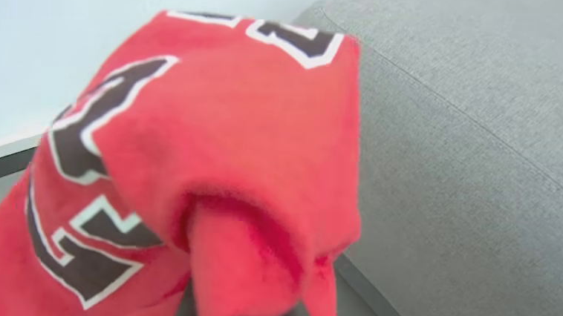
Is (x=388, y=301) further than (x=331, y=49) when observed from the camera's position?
Yes

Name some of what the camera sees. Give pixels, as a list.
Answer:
- red clothing (215, 146)

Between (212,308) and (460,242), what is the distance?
36.1 cm

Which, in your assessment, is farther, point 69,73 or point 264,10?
point 264,10

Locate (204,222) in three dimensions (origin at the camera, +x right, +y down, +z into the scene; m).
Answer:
(-0.014, 0.012, 0.066)

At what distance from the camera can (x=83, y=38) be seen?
49.9 cm

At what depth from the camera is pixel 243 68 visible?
0.086m

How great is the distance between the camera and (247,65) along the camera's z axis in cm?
8.7

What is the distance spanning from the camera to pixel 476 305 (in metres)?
0.368

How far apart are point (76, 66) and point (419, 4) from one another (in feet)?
1.511

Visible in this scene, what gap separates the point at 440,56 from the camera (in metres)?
0.402

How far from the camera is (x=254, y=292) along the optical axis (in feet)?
0.209

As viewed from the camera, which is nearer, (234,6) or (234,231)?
(234,231)

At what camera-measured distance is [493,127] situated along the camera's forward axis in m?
0.357

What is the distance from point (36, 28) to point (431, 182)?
0.503m

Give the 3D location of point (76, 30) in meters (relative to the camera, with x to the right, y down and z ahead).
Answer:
(-0.281, -0.177, 0.487)

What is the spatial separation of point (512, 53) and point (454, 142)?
127 mm

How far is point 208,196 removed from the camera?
6.7cm
